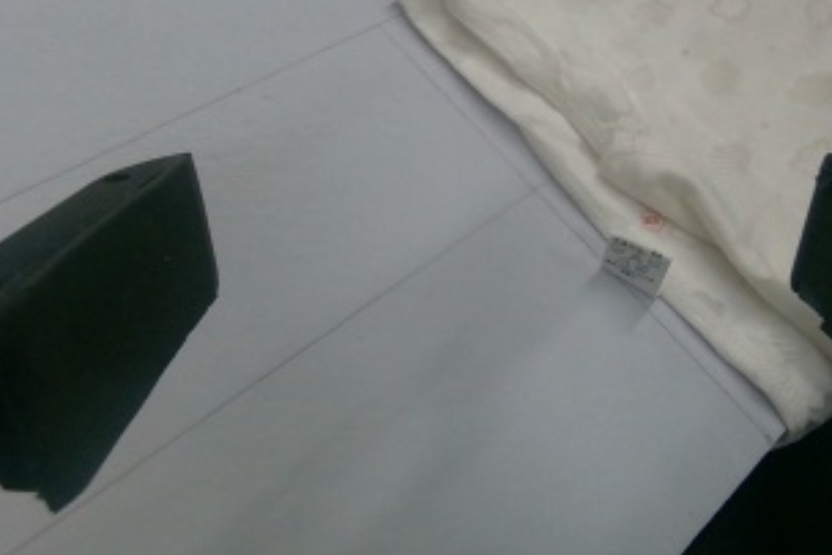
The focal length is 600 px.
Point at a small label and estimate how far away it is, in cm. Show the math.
Pixel: (633, 266)
Edge pixels: (606, 250), (664, 279)
Size in pixels = √((664 − 606)² + (279 − 250)²) = 65 px
Actual size ≈ 2.0 cm
Distance from the camera = focal length × actual size / size in pixels = 600 × 2.0 / 65 = 18.5 cm
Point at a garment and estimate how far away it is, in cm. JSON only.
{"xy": [734, 42], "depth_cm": 24.2}
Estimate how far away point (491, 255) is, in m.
0.192
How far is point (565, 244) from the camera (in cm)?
19.8
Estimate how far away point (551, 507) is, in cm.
15.9
